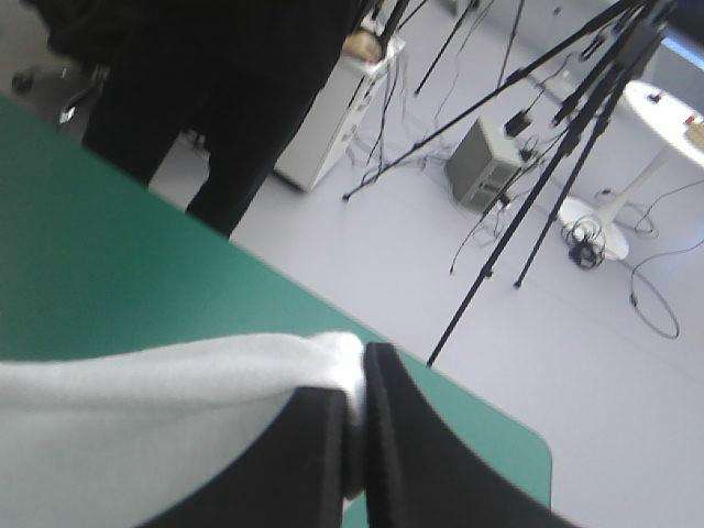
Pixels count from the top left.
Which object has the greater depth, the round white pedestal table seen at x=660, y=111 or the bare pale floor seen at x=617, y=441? the round white pedestal table
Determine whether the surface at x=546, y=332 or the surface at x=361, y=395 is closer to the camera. the surface at x=361, y=395
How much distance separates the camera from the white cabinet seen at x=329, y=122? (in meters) 2.08 metres
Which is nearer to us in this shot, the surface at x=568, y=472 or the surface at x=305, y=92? the surface at x=305, y=92
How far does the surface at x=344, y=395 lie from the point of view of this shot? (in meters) 0.10 metres
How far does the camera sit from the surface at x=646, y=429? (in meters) 2.10 metres
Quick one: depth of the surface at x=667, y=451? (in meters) 2.06 metres
